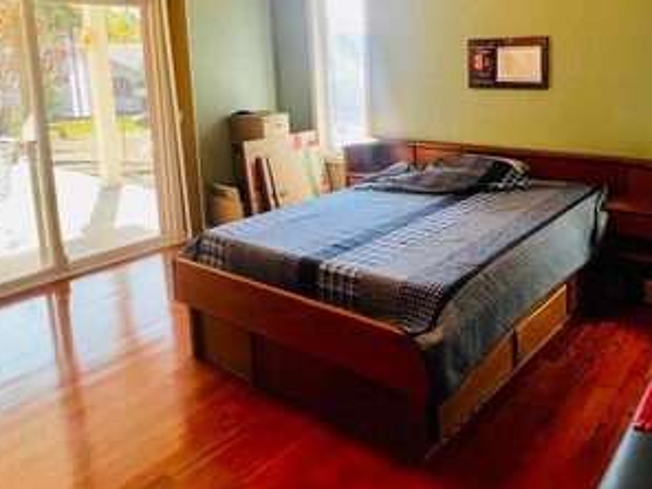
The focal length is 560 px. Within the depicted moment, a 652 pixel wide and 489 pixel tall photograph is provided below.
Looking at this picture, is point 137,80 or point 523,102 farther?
point 137,80

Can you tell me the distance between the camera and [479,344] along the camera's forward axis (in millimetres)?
2129

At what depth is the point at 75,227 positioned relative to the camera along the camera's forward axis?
167 inches

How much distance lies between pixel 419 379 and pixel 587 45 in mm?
2364

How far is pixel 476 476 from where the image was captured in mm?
2032

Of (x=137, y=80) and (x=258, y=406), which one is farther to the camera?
(x=137, y=80)

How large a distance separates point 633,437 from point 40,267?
3.72 metres

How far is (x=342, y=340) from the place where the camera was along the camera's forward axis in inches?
86.1

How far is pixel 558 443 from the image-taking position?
2124mm

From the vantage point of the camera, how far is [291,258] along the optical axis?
244 centimetres

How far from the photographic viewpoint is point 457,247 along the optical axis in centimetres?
239

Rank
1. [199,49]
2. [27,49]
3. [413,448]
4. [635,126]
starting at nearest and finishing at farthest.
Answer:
1. [413,448]
2. [635,126]
3. [27,49]
4. [199,49]

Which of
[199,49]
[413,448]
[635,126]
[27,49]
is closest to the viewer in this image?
[413,448]

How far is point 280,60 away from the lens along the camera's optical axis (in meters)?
4.91

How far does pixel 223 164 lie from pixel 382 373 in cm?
315

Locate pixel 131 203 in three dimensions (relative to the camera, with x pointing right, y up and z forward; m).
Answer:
(-1.45, 0.37, 4.62)

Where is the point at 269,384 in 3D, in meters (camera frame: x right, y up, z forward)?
(-0.21, -0.57, 2.63)

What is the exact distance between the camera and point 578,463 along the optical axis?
2022mm

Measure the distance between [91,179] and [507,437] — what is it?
3.38 m

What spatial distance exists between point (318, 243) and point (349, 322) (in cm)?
53

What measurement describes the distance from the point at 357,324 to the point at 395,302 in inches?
6.2

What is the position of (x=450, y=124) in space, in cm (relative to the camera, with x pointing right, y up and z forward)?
(92, 88, 394)

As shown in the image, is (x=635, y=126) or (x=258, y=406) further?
(x=635, y=126)
